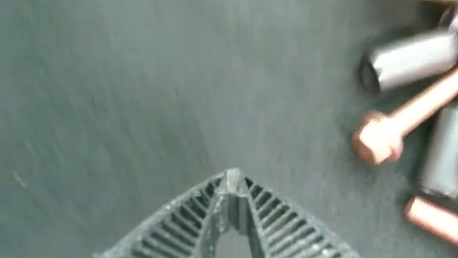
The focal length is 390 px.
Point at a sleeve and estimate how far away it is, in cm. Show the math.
Pixel: (414, 61)
Edge pixels: (404, 39), (416, 80)
Span in the image = √((416 - 404)² + (80 - 39)²) = 43 px
Physical span ≈ 1.8 cm
Distance from the camera = focal length · physical span / span in the image = 390 · 1.8 / 43 = 16.3 cm
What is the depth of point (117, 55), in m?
0.16
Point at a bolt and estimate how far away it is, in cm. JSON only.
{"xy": [419, 111], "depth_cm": 15.4}
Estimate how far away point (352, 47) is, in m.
0.17
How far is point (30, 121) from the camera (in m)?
0.15
